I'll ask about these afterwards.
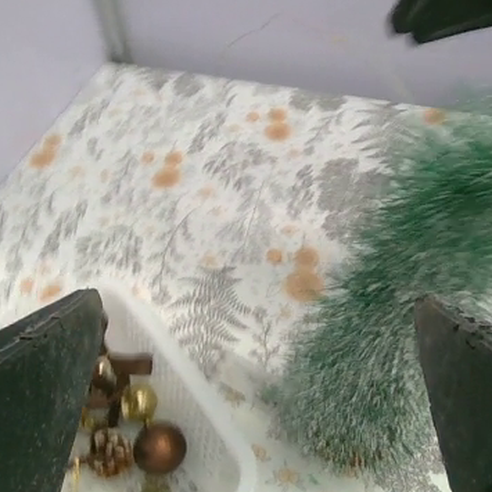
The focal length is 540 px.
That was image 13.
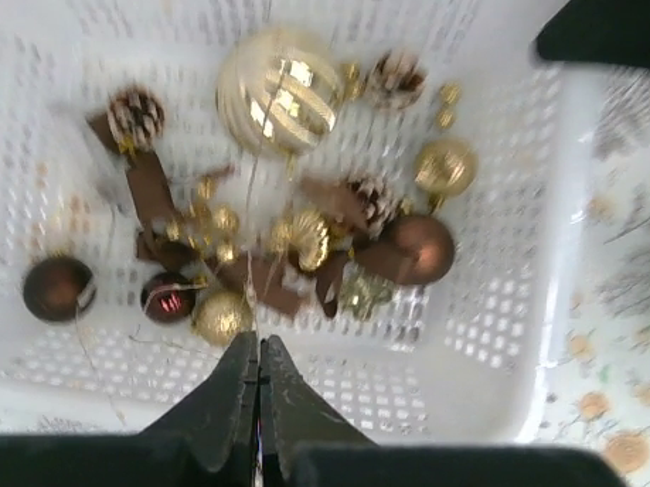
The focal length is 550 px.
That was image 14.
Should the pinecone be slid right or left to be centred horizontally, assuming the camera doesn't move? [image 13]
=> Right
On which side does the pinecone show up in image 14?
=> Left
